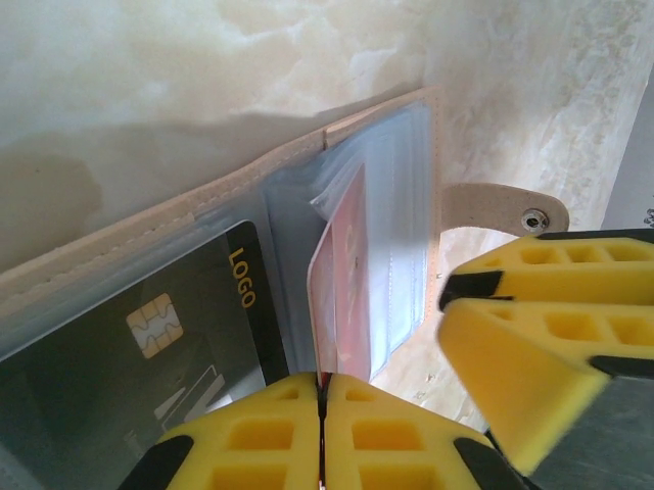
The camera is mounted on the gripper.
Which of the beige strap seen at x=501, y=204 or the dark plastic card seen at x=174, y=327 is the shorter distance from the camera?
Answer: Closer: the dark plastic card
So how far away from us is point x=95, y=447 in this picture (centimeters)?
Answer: It's about 7.9 cm away.
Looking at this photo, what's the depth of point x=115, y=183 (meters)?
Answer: I'd say 0.073 m.
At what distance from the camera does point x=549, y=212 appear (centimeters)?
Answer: Maybe 14.7 cm.
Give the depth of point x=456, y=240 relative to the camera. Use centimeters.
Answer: Roughly 19.1 cm.
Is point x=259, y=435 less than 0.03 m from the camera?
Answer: No
